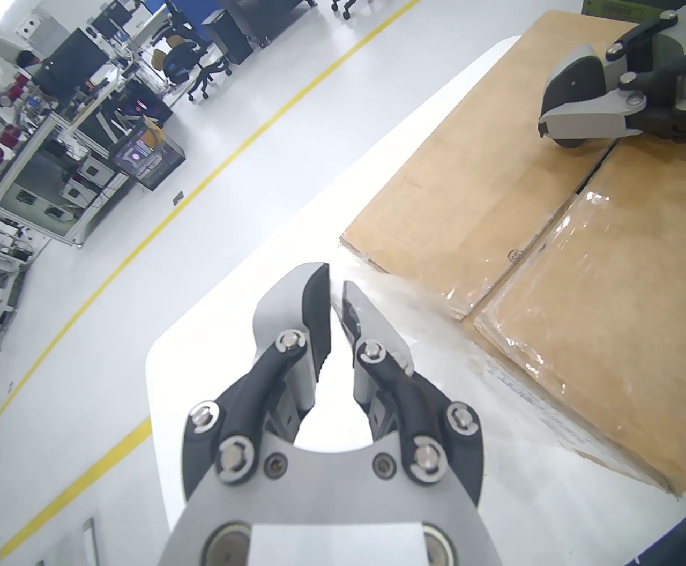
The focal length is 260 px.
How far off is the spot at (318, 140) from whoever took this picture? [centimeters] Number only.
159.8
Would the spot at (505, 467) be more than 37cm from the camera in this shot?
No
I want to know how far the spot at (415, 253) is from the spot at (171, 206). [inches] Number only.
95.7
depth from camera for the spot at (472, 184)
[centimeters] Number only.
18.5
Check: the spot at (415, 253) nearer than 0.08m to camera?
No
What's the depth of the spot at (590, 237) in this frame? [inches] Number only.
5.3
